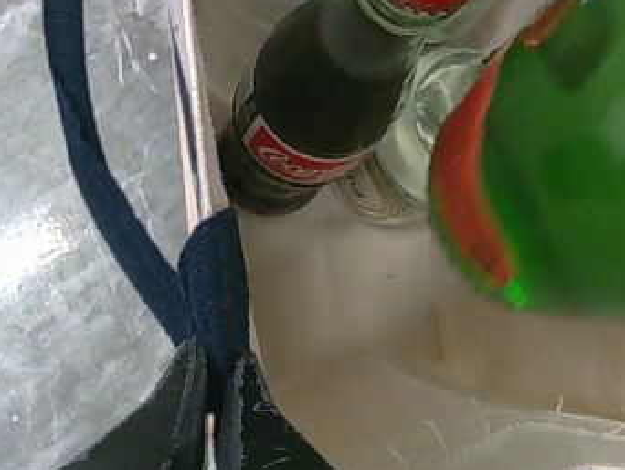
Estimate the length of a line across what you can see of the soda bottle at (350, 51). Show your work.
True span ≈ 4.1 cm
Edge pixels: (292, 14), (402, 85)
Span in pixels = √((402 - 292)² + (85 - 14)²) = 131 px
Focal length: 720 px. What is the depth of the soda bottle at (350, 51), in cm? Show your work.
Depth = focal length × true span / span in pixels = 720 × 4.1 / 131 = 22.5 cm
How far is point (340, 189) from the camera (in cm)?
38.8
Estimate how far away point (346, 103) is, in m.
0.222
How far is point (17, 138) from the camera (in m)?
0.383
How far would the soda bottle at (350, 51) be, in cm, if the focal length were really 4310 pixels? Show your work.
Depth = focal length × true span / span in pixels = 4310 × 4.1 / 131 = 134.9 cm
